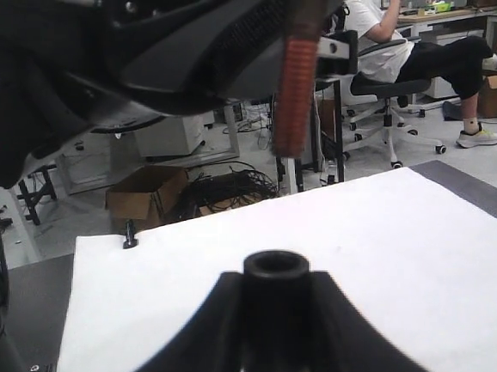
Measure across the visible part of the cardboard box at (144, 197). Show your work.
Real span ~ 38.1 cm
Endpoints: (106, 206), (183, 189)
Span in the image = sqrt((183 - 106)**2 + (206 - 189)**2) = 79 px
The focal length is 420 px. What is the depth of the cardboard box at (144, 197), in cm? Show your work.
Depth = focal length * real span / span in the image = 420 * 38.1 / 79 = 202.6 cm
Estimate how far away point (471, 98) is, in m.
2.639
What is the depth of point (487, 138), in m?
2.703
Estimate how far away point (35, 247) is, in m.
1.914
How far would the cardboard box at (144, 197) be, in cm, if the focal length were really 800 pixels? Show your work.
Depth = focal length * real span / span in the image = 800 * 38.1 / 79 = 385.8 cm
